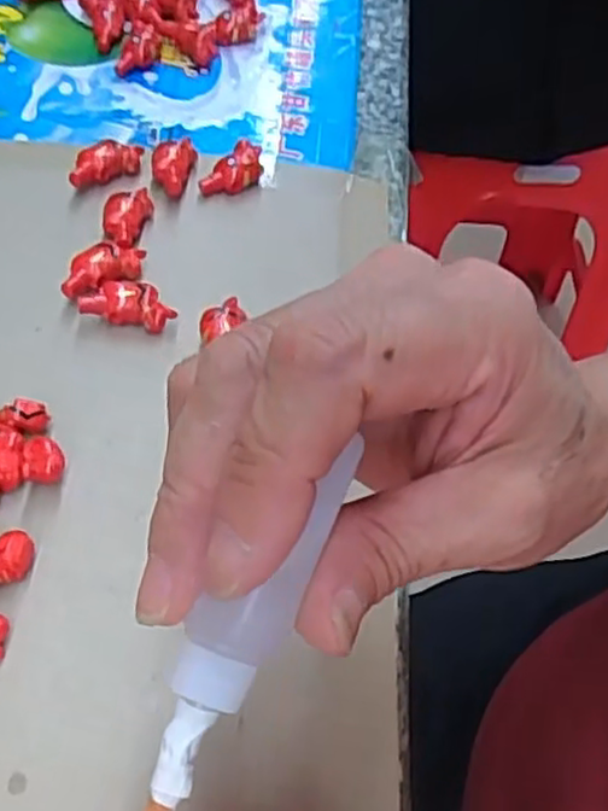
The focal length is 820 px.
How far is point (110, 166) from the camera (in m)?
0.37
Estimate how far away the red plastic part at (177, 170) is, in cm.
37.8
